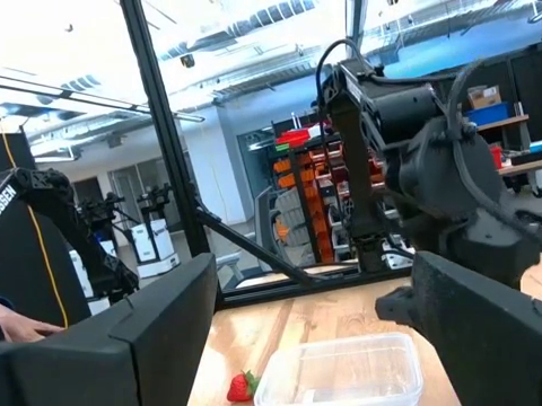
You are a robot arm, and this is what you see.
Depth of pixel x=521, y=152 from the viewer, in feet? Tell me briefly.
Looks like 6.8 feet.
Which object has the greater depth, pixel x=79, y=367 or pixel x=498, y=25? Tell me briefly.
pixel x=498, y=25
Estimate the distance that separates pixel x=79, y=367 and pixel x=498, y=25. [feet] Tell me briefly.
About 15.8 feet, straight-line.
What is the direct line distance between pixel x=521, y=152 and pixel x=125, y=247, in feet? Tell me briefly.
Around 11.3 feet.
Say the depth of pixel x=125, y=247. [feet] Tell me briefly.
The depth is 12.2 feet.
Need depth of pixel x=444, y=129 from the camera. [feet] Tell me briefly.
Around 0.9 feet.
